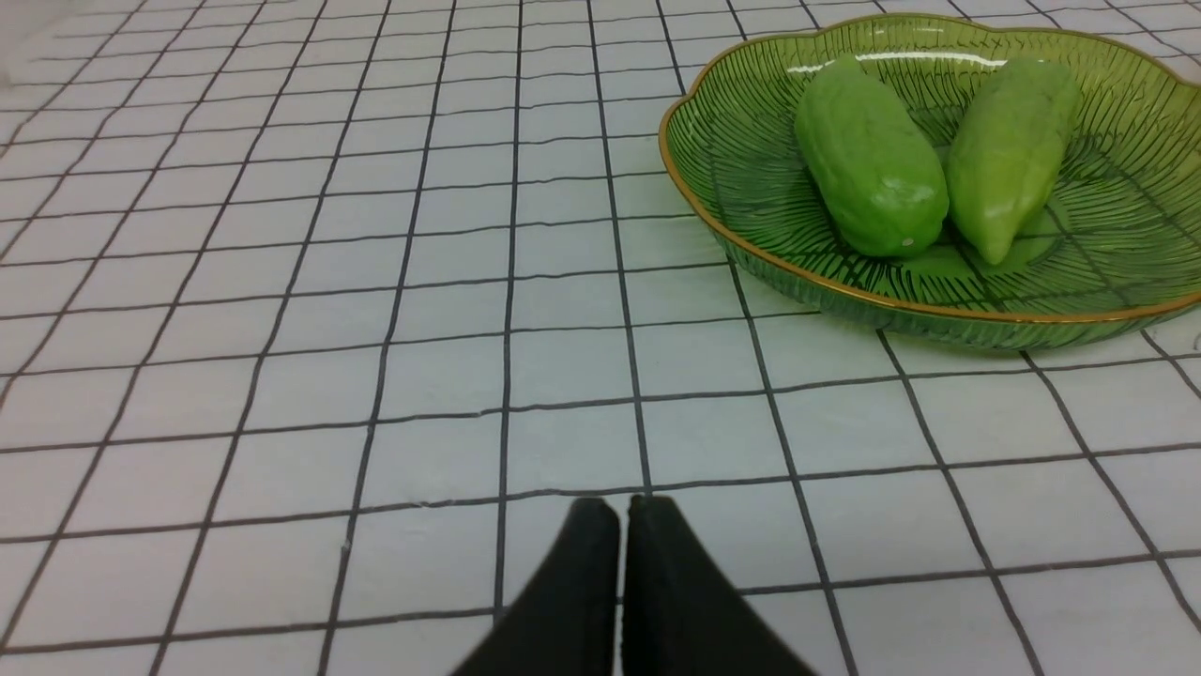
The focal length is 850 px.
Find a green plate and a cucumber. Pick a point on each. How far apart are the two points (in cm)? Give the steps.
Green plate: pixel (1099, 273), depth: about 34.2 cm
Cucumber: pixel (869, 153), depth: about 34.1 cm
Offset in the image plane: about 10.4 cm
Depth offset = 34.2 - 34.1 = 0.1 cm
Distance = sqrt(offset in the image plane^2 + depth offset^2) = sqrt(10.4^2 + 0.1^2) = 10.4 cm
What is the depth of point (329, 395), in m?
0.314
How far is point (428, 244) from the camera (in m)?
0.385
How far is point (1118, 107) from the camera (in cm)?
40.4
